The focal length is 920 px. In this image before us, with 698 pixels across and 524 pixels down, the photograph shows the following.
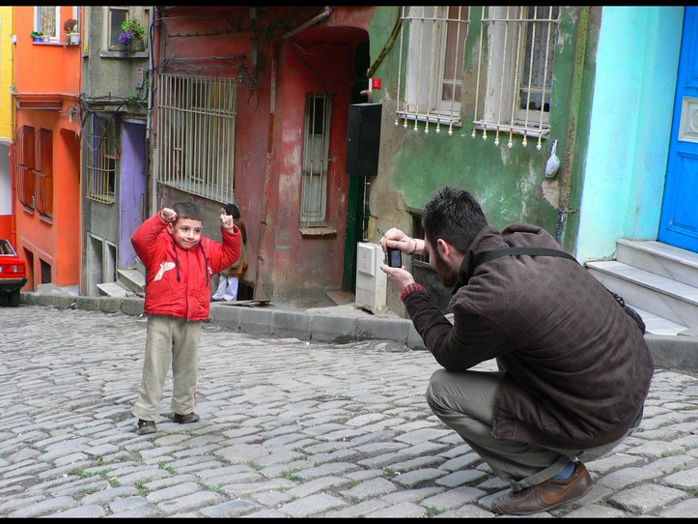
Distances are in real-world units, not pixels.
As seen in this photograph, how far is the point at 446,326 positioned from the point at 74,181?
2066 cm

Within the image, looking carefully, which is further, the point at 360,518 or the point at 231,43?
the point at 231,43

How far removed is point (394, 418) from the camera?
609cm

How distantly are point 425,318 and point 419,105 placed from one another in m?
7.22

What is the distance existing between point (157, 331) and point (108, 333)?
6.36 meters

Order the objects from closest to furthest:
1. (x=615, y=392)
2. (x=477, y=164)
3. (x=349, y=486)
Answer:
(x=615, y=392) < (x=349, y=486) < (x=477, y=164)

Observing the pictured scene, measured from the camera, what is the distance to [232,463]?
17.4ft

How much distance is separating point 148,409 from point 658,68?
5.81 m

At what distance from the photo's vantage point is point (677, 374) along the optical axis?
23.2 feet

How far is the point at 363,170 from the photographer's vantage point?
461 inches

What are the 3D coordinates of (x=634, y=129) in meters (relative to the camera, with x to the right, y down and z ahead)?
(2.77, -1.29, 8.91)

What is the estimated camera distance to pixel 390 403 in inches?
257

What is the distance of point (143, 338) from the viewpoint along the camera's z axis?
11.3 meters

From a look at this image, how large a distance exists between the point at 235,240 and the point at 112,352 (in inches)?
175

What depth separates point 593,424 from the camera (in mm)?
3939

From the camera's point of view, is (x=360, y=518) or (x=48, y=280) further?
(x=48, y=280)

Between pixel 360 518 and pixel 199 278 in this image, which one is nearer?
pixel 360 518

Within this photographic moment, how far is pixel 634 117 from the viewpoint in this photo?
8877mm

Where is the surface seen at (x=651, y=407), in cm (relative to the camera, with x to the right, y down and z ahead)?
(201, 96, 610)

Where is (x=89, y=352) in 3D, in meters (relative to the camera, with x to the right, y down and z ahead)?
(-2.90, 1.01, 10.20)

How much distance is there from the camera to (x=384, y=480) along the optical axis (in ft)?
15.7

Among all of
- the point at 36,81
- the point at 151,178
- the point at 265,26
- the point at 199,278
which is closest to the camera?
the point at 199,278

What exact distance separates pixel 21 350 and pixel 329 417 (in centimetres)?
607
